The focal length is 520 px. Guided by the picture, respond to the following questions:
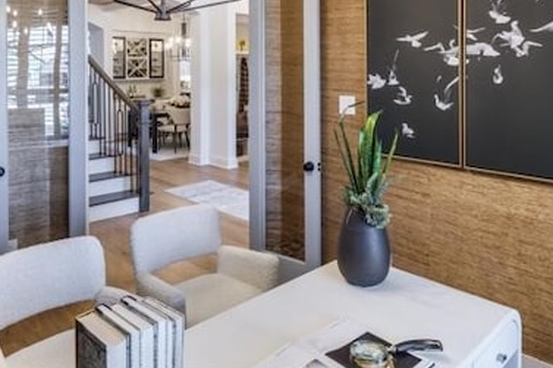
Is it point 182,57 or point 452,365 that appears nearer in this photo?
point 452,365

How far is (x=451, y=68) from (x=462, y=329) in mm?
1536

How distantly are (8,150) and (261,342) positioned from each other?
239cm

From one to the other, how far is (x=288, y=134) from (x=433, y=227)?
1179mm

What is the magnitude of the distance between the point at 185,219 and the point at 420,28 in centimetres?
158

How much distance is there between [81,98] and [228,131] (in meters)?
4.82

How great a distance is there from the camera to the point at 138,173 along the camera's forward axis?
19.1 ft

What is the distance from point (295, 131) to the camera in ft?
11.7

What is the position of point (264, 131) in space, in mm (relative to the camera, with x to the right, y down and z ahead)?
(-83, -366, 3574)

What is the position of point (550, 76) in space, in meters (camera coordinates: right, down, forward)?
(1.21, -0.48, 2.33)

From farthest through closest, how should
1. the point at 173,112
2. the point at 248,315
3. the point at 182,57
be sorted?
the point at 182,57 → the point at 173,112 → the point at 248,315

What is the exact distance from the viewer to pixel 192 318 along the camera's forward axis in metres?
2.21

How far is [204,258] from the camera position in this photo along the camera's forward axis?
4342 mm

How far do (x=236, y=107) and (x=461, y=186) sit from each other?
611 centimetres

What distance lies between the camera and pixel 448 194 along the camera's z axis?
2828 mm

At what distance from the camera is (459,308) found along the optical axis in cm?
171

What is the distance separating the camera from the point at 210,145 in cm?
849

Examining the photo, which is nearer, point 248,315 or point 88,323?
point 88,323

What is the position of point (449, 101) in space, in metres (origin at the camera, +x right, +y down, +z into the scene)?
(0.89, -0.43, 2.71)

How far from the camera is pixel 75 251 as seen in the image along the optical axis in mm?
2026

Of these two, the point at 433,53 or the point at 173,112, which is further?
the point at 173,112

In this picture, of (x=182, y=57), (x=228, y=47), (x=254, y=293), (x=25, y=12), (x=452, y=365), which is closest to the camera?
(x=452, y=365)

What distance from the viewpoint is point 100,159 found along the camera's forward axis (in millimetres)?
6087
